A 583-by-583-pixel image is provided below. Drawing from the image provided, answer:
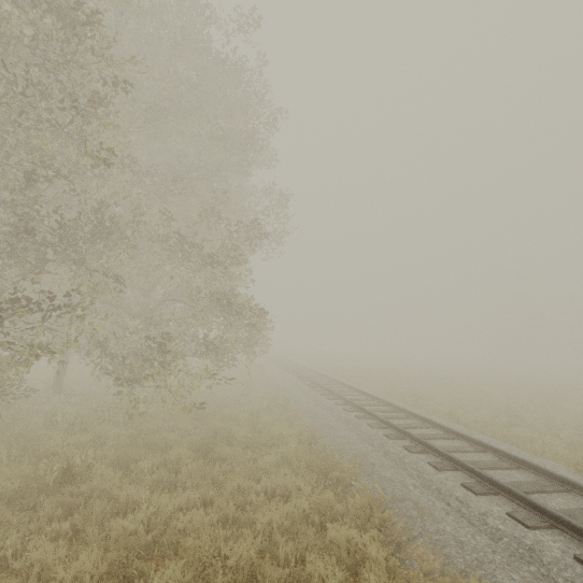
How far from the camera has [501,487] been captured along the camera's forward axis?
20.3 feet

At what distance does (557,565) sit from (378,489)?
2.64 meters

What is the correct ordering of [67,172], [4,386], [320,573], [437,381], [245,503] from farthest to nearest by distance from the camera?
[437,381] → [4,386] → [67,172] → [245,503] → [320,573]

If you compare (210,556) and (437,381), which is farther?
(437,381)

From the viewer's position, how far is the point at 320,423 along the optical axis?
37.1 feet

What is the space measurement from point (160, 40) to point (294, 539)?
1426cm

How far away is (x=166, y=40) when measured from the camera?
1081 cm

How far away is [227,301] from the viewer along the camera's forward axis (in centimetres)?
1038

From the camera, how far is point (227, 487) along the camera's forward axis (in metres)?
6.35

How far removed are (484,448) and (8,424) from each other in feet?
41.7

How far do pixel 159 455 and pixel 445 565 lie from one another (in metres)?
6.36

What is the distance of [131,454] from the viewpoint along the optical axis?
7.90 metres

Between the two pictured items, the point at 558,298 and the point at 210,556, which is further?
the point at 558,298

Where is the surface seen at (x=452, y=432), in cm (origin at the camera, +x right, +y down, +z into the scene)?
(459, 404, 984)

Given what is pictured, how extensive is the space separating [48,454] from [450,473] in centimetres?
860

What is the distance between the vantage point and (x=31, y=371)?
18486 mm

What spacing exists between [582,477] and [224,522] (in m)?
7.88

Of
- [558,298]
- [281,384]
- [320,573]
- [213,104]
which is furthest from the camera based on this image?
[558,298]

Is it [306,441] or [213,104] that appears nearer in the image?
[306,441]
